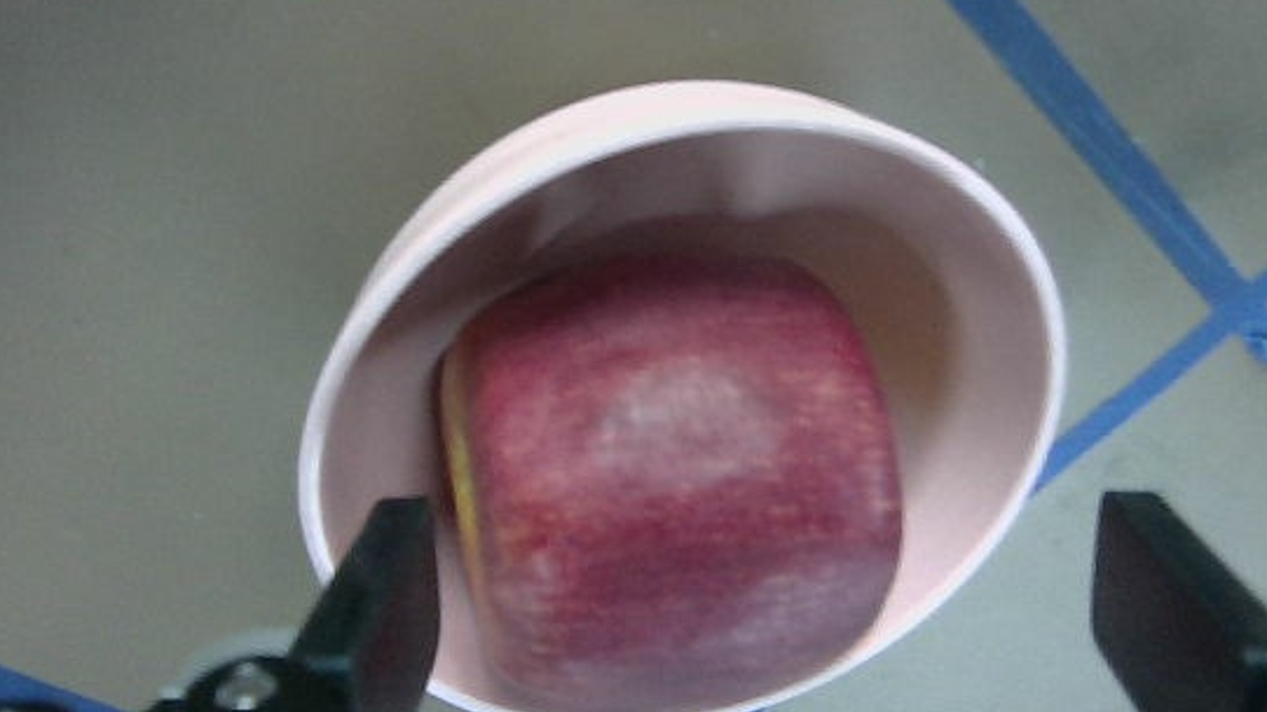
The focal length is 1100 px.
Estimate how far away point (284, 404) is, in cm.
21.3
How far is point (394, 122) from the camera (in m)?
0.190
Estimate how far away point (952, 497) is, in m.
0.202
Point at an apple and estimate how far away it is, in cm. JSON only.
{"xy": [670, 453], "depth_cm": 16.0}
